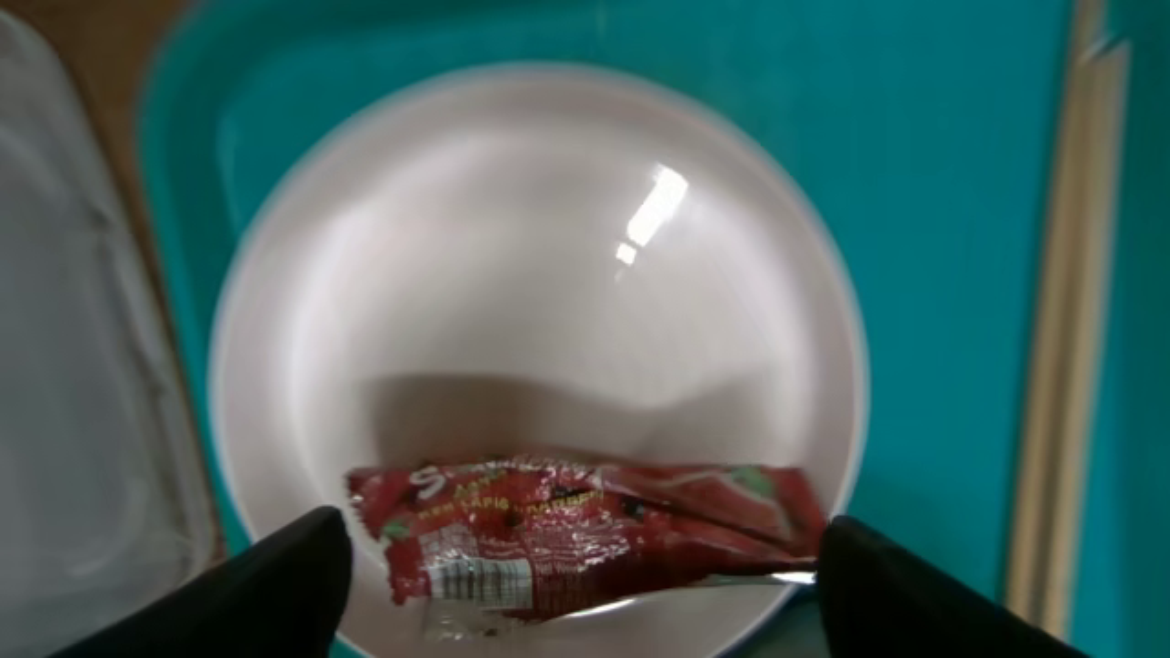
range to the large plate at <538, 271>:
18 centimeters
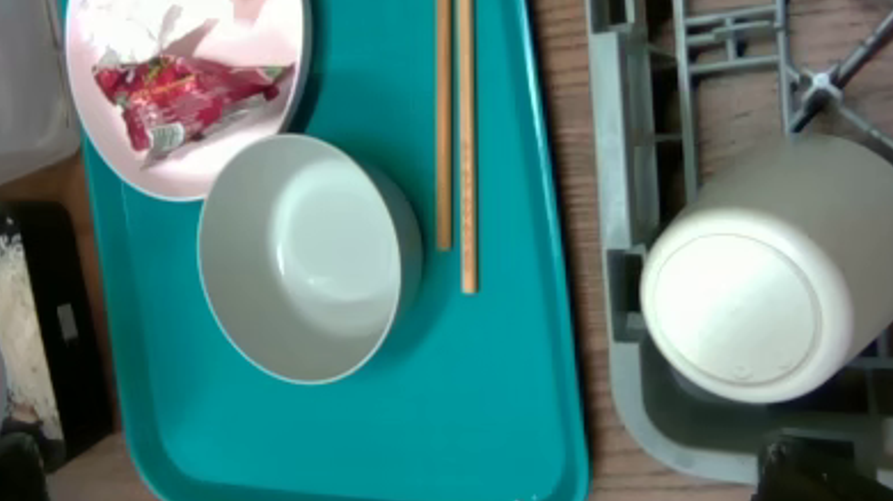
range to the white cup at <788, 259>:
19 centimeters
